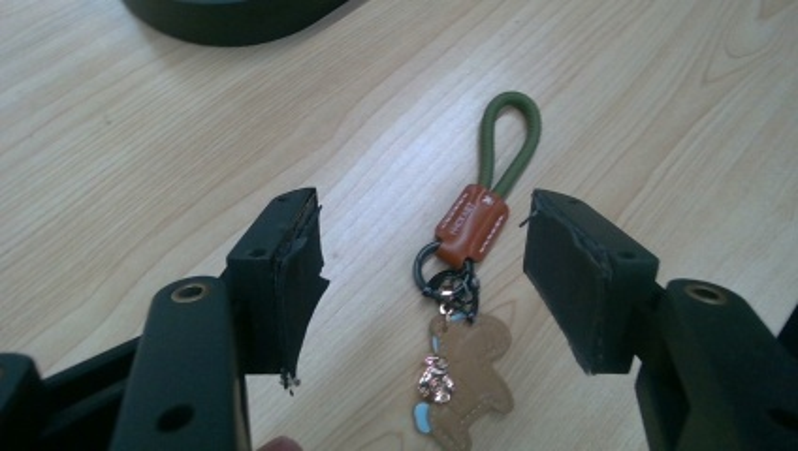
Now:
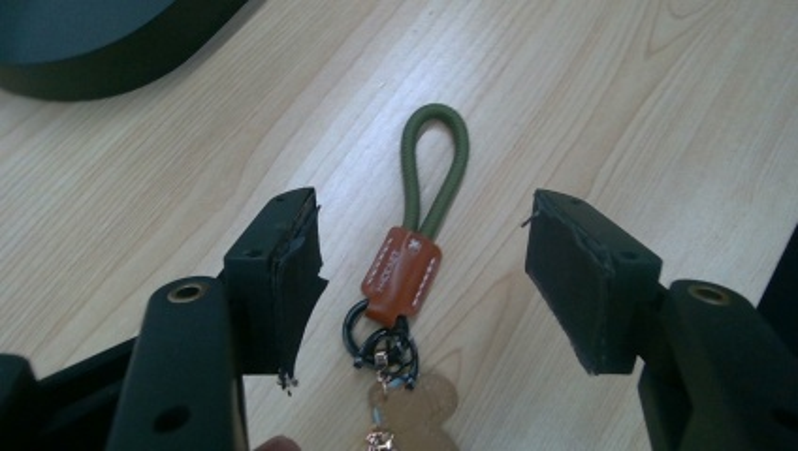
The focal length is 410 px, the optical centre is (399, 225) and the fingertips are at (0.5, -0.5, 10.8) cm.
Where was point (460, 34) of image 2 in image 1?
[540, 42]
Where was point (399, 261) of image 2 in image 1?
[473, 211]
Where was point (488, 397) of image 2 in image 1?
[536, 348]
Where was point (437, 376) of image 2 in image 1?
[494, 318]
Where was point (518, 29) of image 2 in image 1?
[590, 45]
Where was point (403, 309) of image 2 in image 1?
[471, 253]
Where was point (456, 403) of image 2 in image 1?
[508, 346]
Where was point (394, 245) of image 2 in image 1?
[469, 198]
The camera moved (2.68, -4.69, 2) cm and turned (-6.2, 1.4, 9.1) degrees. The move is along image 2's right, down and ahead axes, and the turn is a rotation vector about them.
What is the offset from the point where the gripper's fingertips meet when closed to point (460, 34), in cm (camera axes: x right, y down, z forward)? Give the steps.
Match in image 1: (540, 42)
Lens distortion: small
Without the rotation = (540, 42) rotated by (6.2, -1.4, -9.1) degrees = (501, -33)
Shift in y = -33 - 34 = -67 px
Pixels from centre = -33 - 225 = -258 px
Depth = (focal length * move down - pixels from centre * move ahead) / shift = (410 * (-4.69) - (-258) * 2) / (-67) = (-1922.9 - (-516)) / (-67) = -1406.9 / (-67) = 21.0 cm
Right of the camera = (x - centre x) * depth / focal length = (460 - 399) * 21.0 / 410 = 3.1 cm
Down from the camera = (y - centre y) * depth / focal length = (34 - 225) * 21.0 / 410 = -9.8 cm
Offset = (right, down, depth) - fingertips = (3.1, -9.8, 21.0) - (0.5, -0.5, 10.8) = (2.6, -9.3, 10.2) cm
If I closed now, would that point be between the fingertips? no
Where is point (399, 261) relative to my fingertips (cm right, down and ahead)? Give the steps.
Match in image 1: (473, 211)
Lens distortion: small
Without the rotation = (473, 211) rotated by (6.2, -1.4, -9.1) degrees = (457, 156)
Shift in y = 156 - 261 = -105 px
Pixels from centre = 156 - 225 = -69 px
Depth = (focal length * move down - pixels from centre * move ahead) / shift = (410 * (-4.69) - (-69) * 2) / (-105) = (-1922.9 - (-138)) / (-105) = -1784.9 / (-105) = 17.0 cm
Right of the camera = (x - centre x) * depth / focal length = (399 - 399) * 17.0 / 410 = 0.0 cm
Down from the camera = (y - centre y) * depth / focal length = (261 - 225) * 17.0 / 410 = 1.5 cm
Offset = (right, down, depth) - fingertips = (0.0, 1.5, 17.0) - (0.5, -0.5, 10.8) = (-0.5, 2.0, 6.2) cm
If I closed now, would that point be between the fingertips? no
